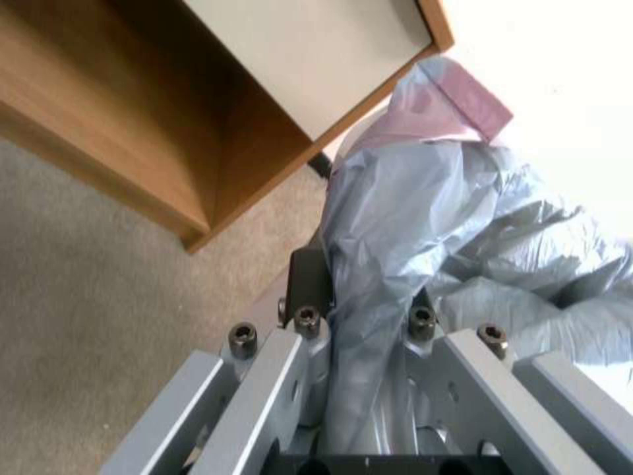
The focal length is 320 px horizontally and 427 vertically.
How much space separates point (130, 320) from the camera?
1.414 ft

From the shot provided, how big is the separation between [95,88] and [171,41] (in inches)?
6.48

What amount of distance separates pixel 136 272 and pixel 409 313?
454 millimetres

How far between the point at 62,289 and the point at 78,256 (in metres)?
0.036

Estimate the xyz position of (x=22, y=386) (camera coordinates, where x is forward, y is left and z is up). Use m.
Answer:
(0.330, 0.305, -0.116)

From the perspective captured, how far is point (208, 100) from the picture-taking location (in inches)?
22.19

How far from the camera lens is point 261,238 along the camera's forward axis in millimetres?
680

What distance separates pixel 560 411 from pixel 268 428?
0.067 metres

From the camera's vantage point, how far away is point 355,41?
0.947 ft

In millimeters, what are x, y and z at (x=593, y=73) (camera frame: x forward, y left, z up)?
(770, -668, 296)

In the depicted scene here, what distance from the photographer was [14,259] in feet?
1.160

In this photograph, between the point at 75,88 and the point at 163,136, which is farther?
the point at 163,136

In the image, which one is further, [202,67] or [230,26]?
[202,67]

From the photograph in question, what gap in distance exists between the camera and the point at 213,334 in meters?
0.526

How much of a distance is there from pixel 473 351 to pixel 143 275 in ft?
1.568

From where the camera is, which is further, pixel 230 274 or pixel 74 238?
pixel 230 274

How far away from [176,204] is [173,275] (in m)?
0.092

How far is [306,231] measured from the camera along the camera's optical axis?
0.828 metres

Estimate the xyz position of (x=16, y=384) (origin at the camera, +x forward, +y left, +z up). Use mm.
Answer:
(328, 309, -114)

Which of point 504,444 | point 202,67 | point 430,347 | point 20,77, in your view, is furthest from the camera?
point 202,67

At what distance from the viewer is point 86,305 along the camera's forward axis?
0.395m

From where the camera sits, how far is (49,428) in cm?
33.8

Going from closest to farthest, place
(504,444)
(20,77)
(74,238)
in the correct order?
(504,444), (20,77), (74,238)
